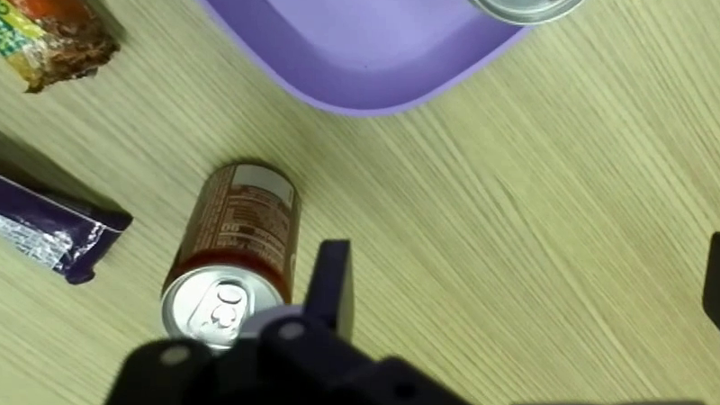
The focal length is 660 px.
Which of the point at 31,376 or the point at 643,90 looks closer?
the point at 643,90

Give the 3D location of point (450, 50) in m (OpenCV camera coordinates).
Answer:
(0.047, -0.079, 0.338)

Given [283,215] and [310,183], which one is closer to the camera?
[283,215]

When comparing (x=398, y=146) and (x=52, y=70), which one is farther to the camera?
(x=398, y=146)

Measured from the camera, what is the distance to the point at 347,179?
0.381m

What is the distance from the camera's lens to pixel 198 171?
1.232 ft

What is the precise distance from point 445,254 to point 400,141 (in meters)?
0.082

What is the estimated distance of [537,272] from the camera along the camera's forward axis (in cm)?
41.8

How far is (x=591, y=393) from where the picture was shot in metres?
0.472

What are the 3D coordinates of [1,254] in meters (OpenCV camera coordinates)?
(-0.204, 0.029, 0.393)

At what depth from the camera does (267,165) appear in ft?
1.231

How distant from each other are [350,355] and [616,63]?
0.983 ft

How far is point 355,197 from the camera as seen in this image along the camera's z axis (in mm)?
387

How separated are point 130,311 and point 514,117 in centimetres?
25.9

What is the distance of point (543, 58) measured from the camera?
0.349 m

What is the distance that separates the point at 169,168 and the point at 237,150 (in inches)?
1.53

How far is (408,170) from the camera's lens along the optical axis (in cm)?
37.9
